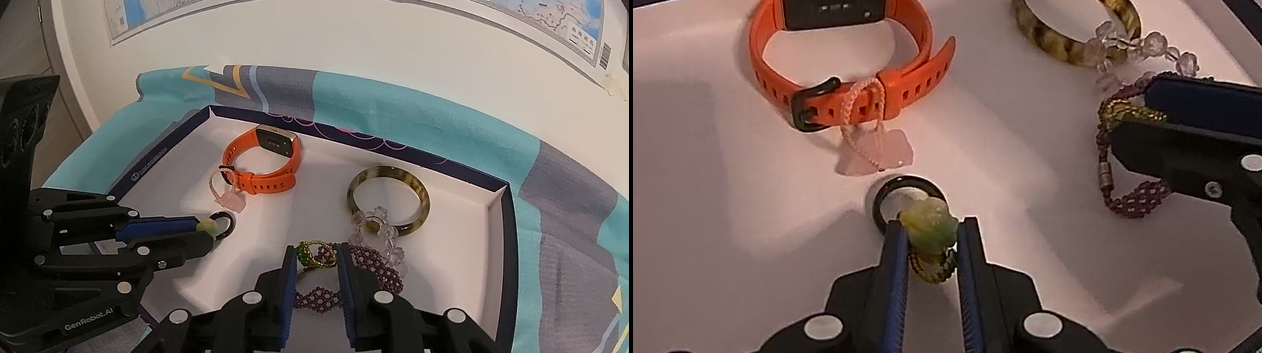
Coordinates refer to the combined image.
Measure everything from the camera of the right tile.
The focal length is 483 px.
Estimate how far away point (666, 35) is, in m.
0.172
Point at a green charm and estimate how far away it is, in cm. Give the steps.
Position in the image: (925, 225)
Edge pixels: (922, 198), (943, 282)
Size in the image = sqrt((943 - 922)**2 + (282 - 198)**2) = 87 px
Physical size ~ 2.4 cm
Depth = focal length * physical size / size in the image = 483 * 2.4 / 87 = 13.3 cm
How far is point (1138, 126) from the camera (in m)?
0.134
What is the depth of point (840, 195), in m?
0.143
